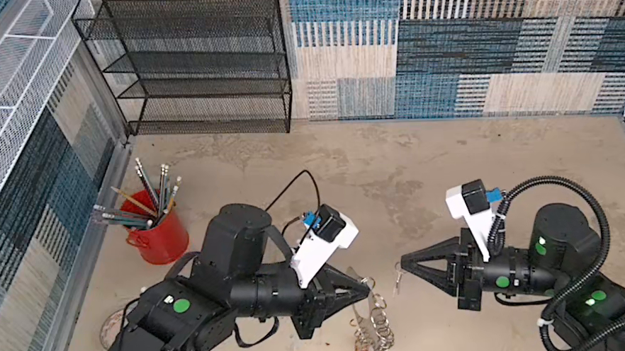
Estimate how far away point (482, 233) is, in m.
0.651
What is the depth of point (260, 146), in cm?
119.1
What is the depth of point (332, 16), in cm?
106.2
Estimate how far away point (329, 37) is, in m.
1.102
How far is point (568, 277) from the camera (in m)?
0.600
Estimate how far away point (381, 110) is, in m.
1.259
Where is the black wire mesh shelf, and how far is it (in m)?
(207, 52), 1.115 m
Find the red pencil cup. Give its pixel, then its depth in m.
(158, 230), 0.919 m
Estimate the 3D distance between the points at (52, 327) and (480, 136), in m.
0.940
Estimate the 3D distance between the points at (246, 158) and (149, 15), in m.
0.344
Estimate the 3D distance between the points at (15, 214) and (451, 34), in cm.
86.1
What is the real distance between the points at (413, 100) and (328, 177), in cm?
27.8
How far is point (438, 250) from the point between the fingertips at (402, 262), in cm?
5.2
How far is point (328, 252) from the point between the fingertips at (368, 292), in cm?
10.6
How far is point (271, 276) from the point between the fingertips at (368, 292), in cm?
13.9
